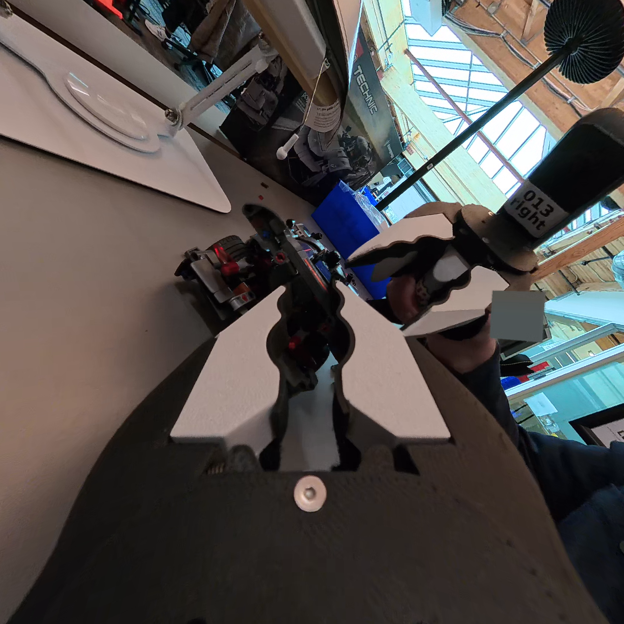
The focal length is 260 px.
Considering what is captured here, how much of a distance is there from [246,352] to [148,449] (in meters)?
0.036

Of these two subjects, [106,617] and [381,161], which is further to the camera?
[381,161]

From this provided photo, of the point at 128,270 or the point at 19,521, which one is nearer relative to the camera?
the point at 19,521

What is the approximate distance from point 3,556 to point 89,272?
0.402 feet

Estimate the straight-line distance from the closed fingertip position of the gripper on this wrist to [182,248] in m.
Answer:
0.132

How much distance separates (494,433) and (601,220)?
5661 millimetres

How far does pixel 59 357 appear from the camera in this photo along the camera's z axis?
0.382ft

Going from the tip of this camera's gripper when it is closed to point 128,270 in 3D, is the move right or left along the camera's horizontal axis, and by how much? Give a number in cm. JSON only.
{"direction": "left", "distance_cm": 11.8}

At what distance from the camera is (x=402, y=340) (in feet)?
0.303

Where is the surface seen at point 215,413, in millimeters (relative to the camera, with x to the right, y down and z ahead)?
(-25, 26, 68)

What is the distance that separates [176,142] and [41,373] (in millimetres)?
306

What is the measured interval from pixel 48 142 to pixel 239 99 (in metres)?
0.375

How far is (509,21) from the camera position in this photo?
325.3cm

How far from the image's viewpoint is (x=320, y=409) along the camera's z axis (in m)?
0.238

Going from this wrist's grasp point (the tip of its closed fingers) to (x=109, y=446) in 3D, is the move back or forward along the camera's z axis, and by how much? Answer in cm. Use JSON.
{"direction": "back", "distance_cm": 9.1}

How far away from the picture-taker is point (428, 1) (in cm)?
317.4

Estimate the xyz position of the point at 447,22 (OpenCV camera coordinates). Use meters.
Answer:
(1.837, -3.924, 3.545)

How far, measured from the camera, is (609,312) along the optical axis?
13.454 ft

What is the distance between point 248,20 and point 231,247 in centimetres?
384.4

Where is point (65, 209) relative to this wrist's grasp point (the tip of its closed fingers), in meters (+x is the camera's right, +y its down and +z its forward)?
(-0.149, -0.047, 0.007)

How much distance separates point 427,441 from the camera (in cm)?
6.2

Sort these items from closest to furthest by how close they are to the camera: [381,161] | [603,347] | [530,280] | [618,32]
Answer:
[530,280] < [381,161] < [618,32] < [603,347]

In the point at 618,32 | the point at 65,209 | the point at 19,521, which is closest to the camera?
the point at 19,521

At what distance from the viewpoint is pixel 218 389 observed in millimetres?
74

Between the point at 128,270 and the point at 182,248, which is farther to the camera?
the point at 182,248

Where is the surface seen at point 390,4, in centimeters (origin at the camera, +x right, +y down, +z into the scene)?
(148.6, -580.6, 493.7)

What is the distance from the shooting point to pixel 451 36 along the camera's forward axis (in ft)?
15.955
